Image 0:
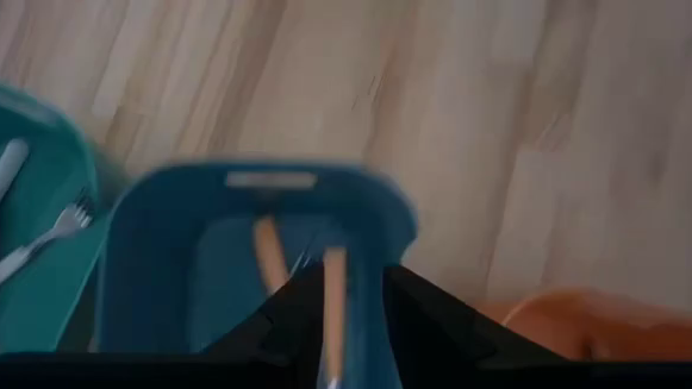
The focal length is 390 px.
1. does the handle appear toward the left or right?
left
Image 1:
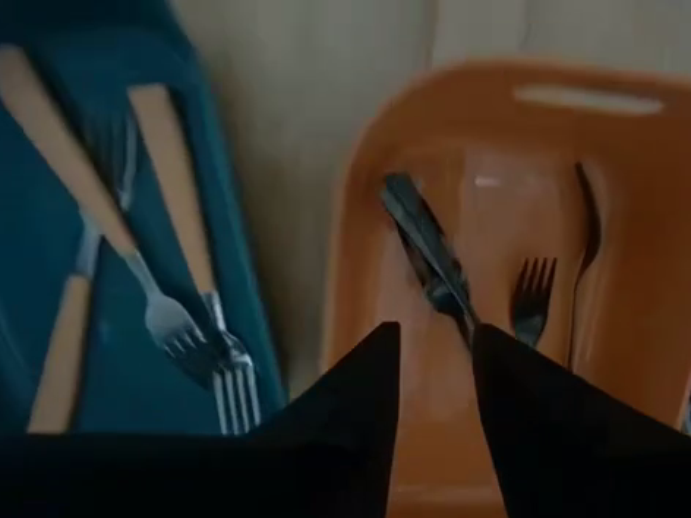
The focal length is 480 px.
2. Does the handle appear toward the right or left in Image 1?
left
